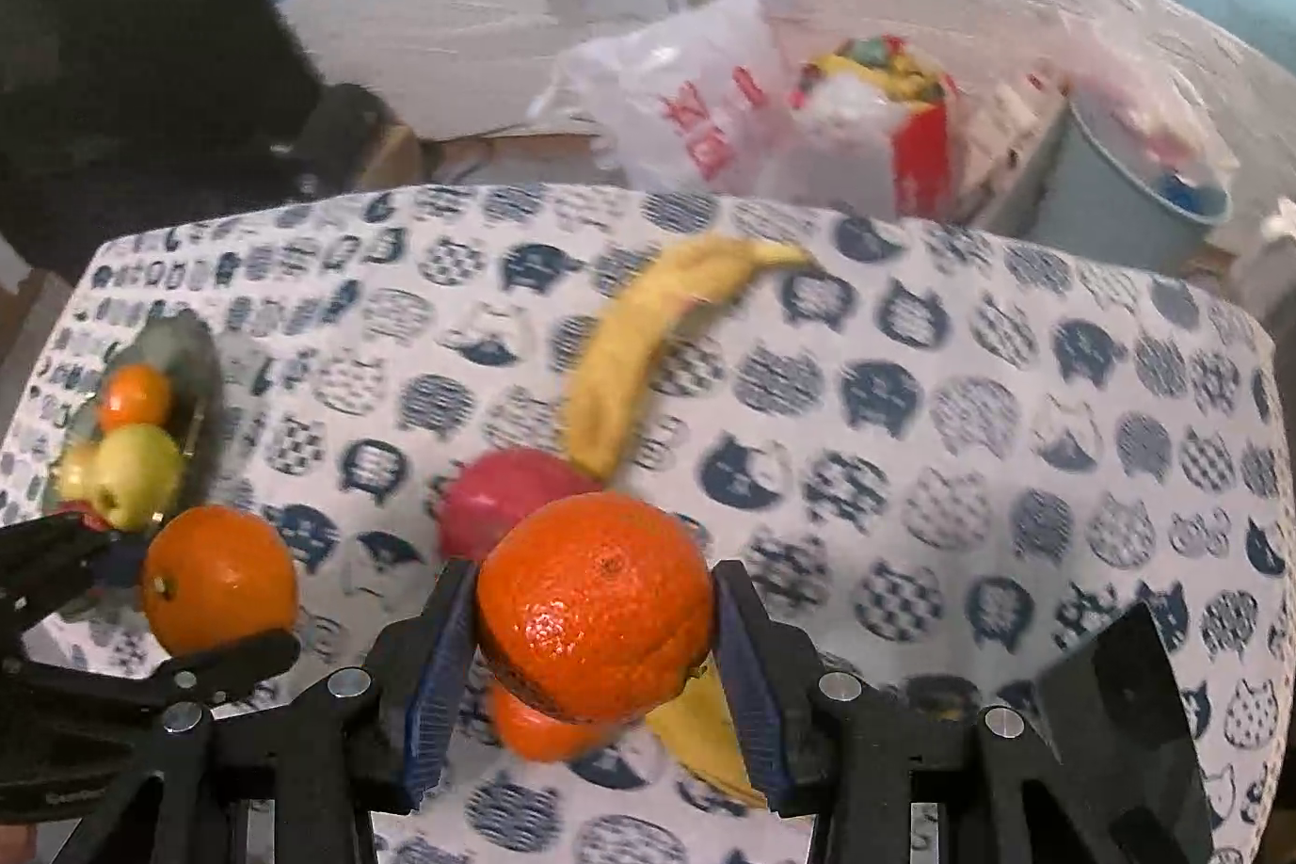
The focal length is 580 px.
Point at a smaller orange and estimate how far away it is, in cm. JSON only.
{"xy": [598, 608], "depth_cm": 9.9}
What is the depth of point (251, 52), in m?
0.71
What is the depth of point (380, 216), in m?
0.36
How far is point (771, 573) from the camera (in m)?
0.24
